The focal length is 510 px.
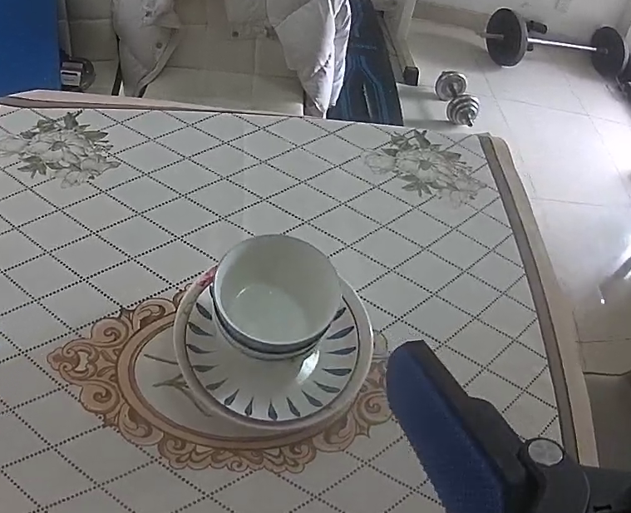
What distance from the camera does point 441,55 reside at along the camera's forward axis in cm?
221.5

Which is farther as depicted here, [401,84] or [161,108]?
[401,84]

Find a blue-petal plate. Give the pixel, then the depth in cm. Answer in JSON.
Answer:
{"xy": [270, 394], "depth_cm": 48.6}

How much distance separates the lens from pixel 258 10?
3.560 ft

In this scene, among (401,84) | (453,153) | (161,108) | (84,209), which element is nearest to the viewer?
(84,209)

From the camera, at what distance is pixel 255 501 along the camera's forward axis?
0.447 metres

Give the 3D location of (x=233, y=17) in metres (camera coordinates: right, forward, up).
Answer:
(-0.177, 1.106, 0.564)

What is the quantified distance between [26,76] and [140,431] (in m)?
0.904

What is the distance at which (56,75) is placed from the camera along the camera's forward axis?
0.995m

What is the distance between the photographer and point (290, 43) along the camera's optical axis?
111.9cm

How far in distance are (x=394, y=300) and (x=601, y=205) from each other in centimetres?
169.4

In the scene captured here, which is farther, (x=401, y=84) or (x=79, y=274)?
(x=401, y=84)

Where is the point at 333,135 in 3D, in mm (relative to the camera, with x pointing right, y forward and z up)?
(30, 734, 174)

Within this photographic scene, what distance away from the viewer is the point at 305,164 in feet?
2.268

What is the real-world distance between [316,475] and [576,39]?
9.610ft

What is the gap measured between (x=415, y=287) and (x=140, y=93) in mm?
867

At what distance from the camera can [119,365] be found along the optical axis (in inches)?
19.28

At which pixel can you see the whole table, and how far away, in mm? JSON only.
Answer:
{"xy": [33, 232], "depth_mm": 549}

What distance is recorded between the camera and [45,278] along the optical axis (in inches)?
20.51
